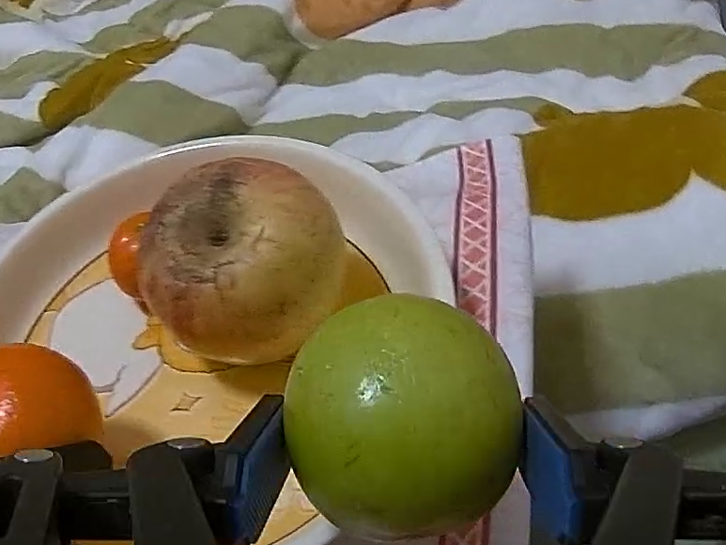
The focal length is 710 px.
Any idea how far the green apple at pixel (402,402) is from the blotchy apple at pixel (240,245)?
~116 millimetres
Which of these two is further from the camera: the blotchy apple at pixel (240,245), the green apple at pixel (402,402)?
the blotchy apple
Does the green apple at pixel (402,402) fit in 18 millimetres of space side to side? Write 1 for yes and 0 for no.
0
